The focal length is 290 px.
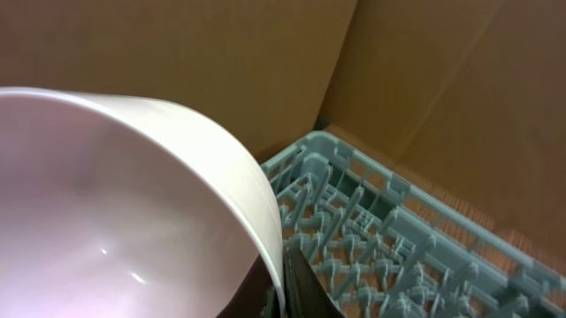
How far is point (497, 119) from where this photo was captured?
449 millimetres

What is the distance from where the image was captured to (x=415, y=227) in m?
0.406

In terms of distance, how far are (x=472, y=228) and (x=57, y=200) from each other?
428mm

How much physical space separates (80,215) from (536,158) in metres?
0.575

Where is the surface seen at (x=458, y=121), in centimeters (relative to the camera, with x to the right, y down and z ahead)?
(30.5, -6.2, 48.7)

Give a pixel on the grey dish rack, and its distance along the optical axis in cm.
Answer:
(371, 230), 43.7 cm

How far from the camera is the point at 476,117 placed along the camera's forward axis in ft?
1.534

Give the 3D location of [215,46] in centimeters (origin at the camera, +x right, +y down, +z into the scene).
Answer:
(-6.9, -11.7, 30.2)

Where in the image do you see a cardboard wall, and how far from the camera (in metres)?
[424, 79], 0.494 metres

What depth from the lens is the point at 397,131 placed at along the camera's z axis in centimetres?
56.5

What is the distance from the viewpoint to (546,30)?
1.222ft

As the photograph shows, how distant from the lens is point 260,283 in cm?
6.8

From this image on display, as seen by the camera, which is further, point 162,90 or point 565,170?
point 565,170

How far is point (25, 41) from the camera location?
176 mm

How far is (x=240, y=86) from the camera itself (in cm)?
37.2

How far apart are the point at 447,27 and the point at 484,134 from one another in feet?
0.601

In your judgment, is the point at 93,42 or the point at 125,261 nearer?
the point at 125,261

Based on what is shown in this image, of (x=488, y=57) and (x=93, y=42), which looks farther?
(x=488, y=57)

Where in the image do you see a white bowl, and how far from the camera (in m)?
[105, 220], 0.127 m

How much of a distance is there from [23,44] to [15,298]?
0.501 feet
